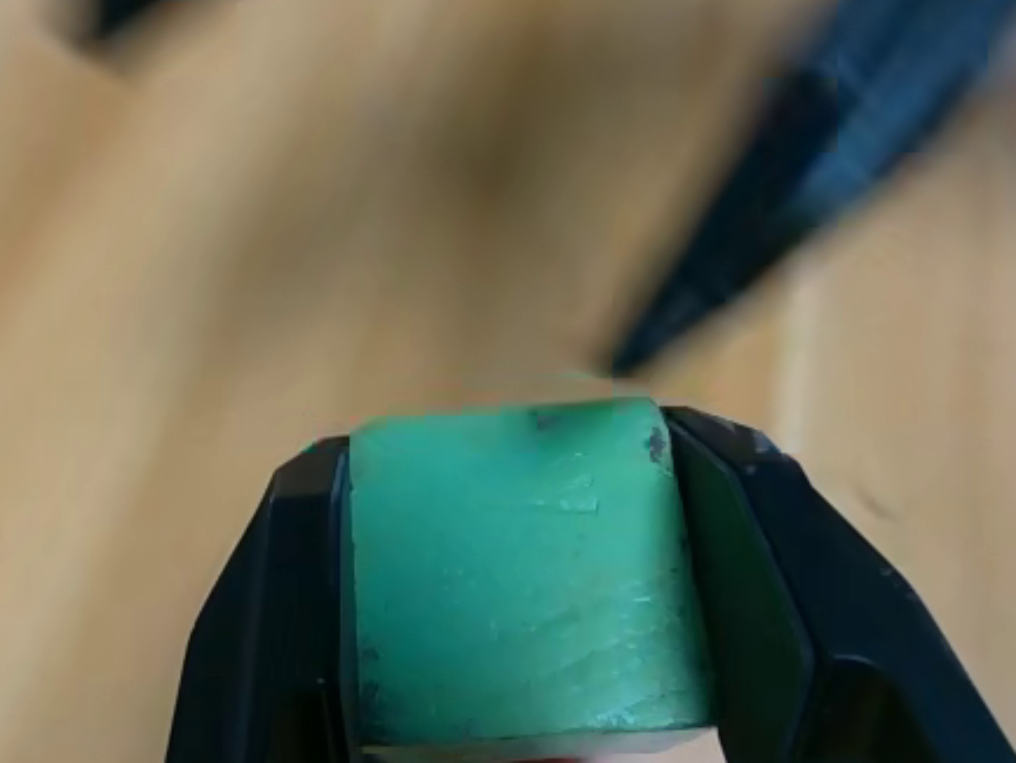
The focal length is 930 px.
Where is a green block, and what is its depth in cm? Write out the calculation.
Pixel: (531, 628)
Edge pixels: (513, 409), (538, 756)
Size in the image = sqrt((538 - 513)**2 + (756 - 409)**2) = 348 px
True size ~ 4.6 cm
Distance from the camera = focal length * true size / size in the image = 930 * 4.6 / 348 = 12.3 cm
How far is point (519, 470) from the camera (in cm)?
12.6
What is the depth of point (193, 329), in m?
0.256
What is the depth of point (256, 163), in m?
0.281
